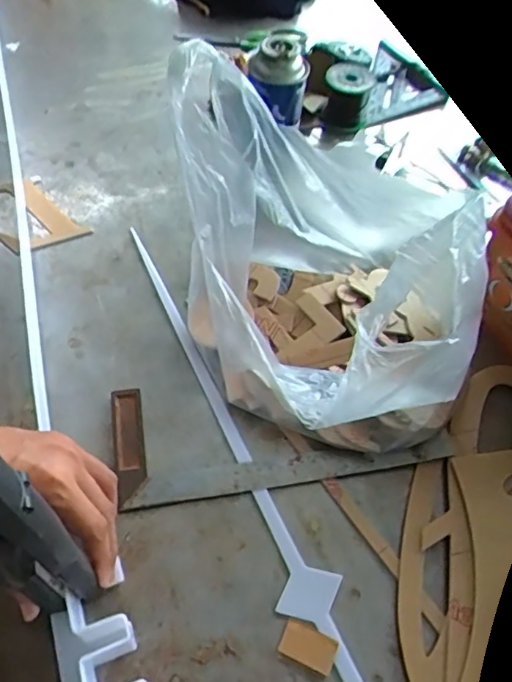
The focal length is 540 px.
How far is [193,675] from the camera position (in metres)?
0.387

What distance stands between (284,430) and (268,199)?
205 mm

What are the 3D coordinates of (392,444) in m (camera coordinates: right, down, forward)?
(0.123, 0.093, 0.491)

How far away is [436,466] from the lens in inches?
19.48

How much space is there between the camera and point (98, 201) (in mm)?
657

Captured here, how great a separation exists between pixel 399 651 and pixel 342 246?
36.0 centimetres

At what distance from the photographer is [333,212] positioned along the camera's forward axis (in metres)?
0.544

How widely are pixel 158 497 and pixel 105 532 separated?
82mm

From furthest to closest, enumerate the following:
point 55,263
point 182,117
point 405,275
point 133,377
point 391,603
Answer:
point 55,263 > point 133,377 > point 391,603 > point 405,275 > point 182,117

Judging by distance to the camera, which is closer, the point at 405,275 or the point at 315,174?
the point at 405,275

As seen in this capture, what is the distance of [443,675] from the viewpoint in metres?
0.396

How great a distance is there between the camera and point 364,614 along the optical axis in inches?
16.51

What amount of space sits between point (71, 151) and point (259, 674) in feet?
2.068

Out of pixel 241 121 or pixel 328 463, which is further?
pixel 328 463

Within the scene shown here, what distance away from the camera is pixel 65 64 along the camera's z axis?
0.837 meters

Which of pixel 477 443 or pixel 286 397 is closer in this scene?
pixel 286 397

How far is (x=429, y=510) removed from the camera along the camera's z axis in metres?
0.470

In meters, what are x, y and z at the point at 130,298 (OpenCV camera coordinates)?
(-0.135, -0.046, 0.587)

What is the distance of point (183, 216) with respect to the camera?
0.643 m

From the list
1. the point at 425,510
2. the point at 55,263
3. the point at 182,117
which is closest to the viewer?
the point at 182,117

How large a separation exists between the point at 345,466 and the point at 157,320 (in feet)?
0.802

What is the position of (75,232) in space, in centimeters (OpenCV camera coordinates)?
(-20.8, -12.6, 62.8)

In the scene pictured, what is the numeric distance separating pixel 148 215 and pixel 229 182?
0.283 meters
